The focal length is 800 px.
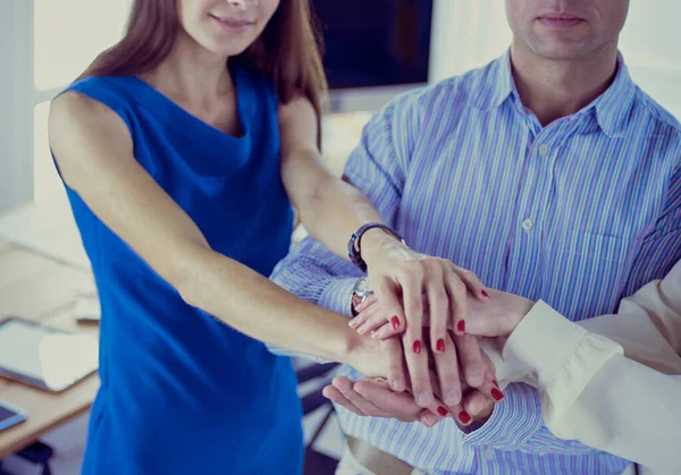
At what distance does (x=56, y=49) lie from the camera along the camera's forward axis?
8.14 feet

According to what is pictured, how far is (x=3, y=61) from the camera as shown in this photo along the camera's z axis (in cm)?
231

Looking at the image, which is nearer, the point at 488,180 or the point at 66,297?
the point at 488,180

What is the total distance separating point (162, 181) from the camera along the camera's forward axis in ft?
4.11

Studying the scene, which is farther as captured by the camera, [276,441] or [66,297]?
[66,297]

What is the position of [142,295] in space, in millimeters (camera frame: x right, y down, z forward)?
(-308, 90, 1241)

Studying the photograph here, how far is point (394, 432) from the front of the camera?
125cm

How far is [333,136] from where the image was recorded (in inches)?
113

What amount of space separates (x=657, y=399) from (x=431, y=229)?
0.44 metres

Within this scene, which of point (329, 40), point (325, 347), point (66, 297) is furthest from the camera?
point (329, 40)

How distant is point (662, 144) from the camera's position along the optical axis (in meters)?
1.25

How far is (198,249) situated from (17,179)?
5.29 ft

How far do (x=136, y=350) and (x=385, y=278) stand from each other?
0.44 metres

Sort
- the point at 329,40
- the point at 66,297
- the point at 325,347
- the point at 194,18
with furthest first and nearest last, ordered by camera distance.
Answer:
the point at 329,40 > the point at 66,297 > the point at 194,18 > the point at 325,347

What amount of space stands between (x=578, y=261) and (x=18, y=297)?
1229 mm

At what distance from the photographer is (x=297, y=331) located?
1.05m

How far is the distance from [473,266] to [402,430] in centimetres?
29

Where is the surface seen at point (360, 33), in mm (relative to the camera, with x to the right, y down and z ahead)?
(60, -622, 2428)

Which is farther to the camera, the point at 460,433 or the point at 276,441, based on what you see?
the point at 276,441

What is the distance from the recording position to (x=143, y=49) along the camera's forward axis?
1.26 metres

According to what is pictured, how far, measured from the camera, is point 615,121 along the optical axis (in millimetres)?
1265

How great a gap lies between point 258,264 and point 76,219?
12.0 inches

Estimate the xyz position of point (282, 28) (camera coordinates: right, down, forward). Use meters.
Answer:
(-0.10, -0.37, 1.42)
